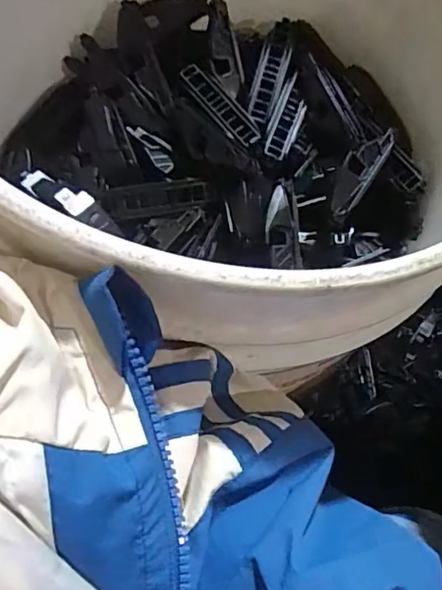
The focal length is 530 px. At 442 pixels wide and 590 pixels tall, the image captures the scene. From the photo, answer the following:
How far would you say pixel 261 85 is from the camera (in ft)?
1.243

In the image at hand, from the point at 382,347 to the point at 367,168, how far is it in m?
0.372

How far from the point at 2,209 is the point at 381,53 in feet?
1.039

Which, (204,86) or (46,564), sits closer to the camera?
(46,564)

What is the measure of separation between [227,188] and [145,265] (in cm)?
19.5

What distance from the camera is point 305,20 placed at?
405 millimetres

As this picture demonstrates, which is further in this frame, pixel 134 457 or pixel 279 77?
pixel 279 77

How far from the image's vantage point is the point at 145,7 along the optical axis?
0.403 meters

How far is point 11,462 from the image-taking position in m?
0.155

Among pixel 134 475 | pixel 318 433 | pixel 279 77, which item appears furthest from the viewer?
pixel 279 77

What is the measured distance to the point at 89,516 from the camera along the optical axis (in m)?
0.164

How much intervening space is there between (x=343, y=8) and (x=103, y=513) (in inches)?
14.52

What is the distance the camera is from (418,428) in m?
0.593

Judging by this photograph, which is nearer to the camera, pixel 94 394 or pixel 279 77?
pixel 94 394

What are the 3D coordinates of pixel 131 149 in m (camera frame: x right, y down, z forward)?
(-0.056, -0.097, 0.391)

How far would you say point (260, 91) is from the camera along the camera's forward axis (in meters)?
0.380

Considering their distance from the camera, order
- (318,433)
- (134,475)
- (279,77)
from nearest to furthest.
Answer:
(134,475), (318,433), (279,77)

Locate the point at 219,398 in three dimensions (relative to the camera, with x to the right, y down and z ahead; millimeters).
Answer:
(1, 49, 252)

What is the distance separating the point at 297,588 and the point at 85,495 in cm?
7.6

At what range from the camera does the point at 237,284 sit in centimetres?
17.3

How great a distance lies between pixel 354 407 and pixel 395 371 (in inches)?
2.63

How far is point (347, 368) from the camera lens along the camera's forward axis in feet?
2.132

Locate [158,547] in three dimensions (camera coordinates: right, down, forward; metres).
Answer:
(-0.020, 0.086, 0.181)
